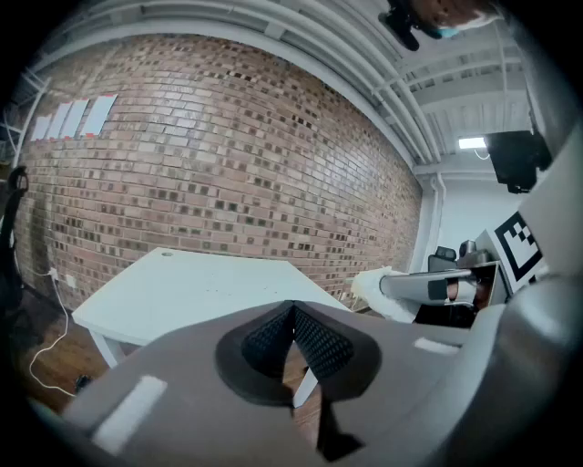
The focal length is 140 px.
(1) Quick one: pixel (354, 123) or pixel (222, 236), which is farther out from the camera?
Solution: pixel (354, 123)
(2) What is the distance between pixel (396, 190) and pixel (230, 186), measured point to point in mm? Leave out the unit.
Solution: 2014
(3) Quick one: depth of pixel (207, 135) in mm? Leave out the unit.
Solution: 611
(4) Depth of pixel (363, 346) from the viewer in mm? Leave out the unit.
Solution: 47
